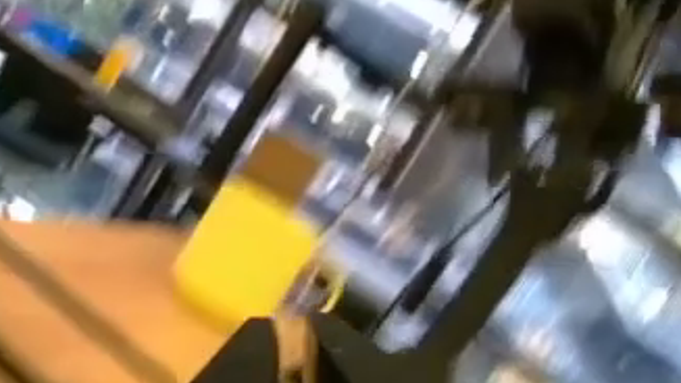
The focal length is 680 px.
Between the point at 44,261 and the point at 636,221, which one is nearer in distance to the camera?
the point at 44,261

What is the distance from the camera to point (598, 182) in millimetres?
502

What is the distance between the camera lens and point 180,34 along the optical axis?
3241 mm

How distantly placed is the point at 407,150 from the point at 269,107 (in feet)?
1.302

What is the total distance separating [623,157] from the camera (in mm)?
494

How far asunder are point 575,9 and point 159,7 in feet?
9.967

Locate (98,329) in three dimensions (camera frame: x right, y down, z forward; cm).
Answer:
(-13.4, 7.7, 35.3)

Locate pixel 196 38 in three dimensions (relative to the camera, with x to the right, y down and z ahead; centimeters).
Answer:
(-70.1, -74.0, 323.9)

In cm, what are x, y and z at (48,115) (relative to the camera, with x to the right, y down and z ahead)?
(-134.4, -35.7, 295.5)

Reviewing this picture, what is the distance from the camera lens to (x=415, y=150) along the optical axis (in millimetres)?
1064

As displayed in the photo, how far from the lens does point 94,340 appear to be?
336 mm

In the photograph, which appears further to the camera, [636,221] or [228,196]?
[636,221]

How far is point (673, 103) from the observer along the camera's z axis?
476 mm

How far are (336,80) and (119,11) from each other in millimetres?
1174

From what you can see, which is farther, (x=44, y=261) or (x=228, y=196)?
(x=228, y=196)

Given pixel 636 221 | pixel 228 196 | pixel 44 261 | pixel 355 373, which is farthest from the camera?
pixel 636 221

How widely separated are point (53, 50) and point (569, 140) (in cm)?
213.4

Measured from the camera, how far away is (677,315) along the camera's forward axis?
10.738 ft

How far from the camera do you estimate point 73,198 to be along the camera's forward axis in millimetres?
2981

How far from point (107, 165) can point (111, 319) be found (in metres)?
2.764

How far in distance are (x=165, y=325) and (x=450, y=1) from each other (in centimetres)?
295.6

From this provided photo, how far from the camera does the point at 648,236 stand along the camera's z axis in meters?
3.290

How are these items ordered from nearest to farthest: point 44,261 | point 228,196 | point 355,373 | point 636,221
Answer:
point 355,373 < point 44,261 < point 228,196 < point 636,221
